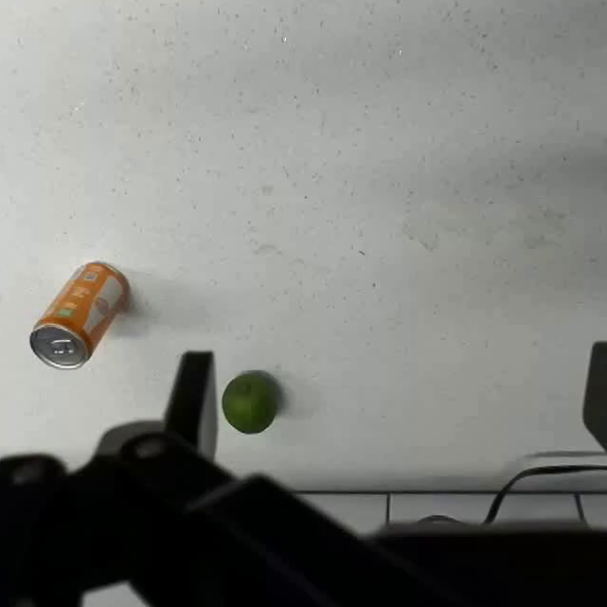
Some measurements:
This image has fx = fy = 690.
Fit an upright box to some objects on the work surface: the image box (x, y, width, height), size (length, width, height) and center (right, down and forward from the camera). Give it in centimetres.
orange soda can: [29, 261, 101, 107]; [5.5, 5.1, 10.7]; [-20.8, 0.5, 64.6] cm

